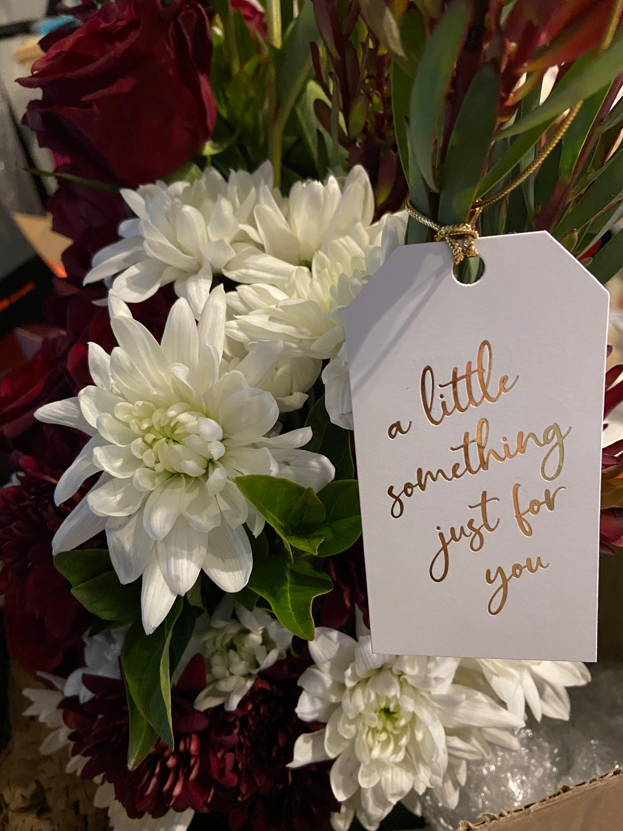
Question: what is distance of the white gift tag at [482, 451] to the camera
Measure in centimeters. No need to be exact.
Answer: ~17 centimeters

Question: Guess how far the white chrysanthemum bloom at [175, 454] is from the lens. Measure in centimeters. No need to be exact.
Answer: ~18 centimeters

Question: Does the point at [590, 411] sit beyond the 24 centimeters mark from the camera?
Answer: nope

